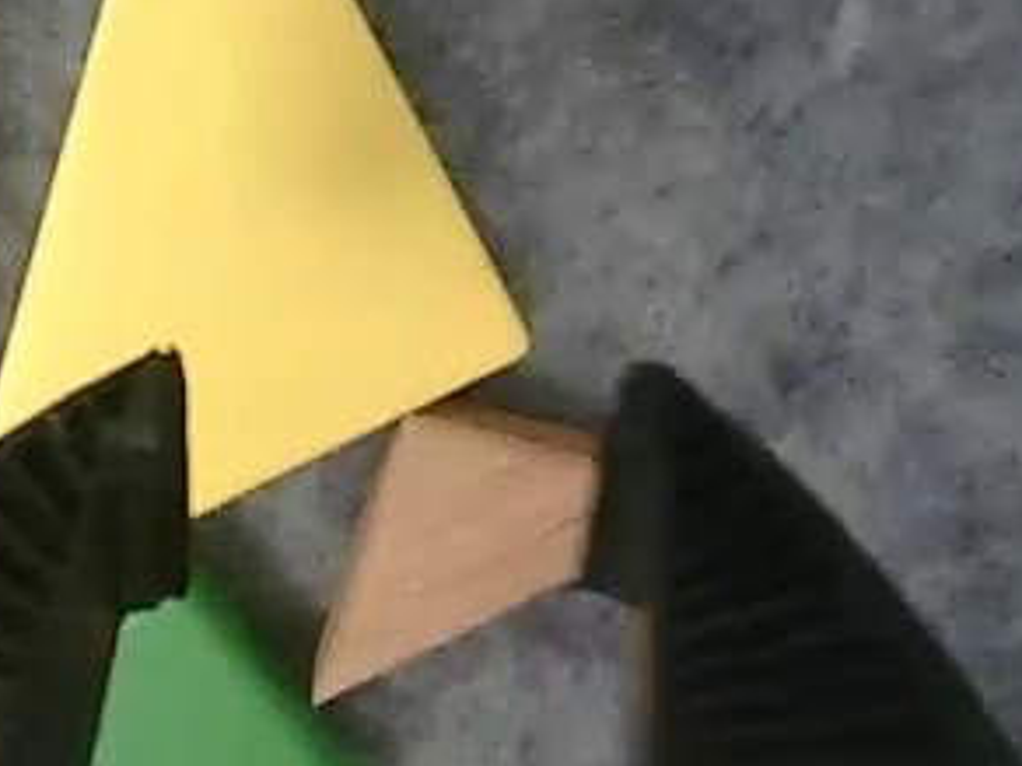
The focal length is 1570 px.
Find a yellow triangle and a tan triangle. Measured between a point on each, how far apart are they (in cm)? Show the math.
Yellow triangle: at (257, 215), depth ≈ 15.2 cm
Tan triangle: at (481, 505), depth ≈ 15.7 cm
Offset in the image plane ≈ 3.7 cm
Depth offset = 15.7 - 15.2 = 0.5 cm
Straight-line distance = √(offset in the image plane² + depth offset²) = √(3.7² + 0.5²) = 3.7 cm
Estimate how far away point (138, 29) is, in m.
0.15
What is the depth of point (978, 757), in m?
0.09
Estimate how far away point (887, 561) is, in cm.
16.7
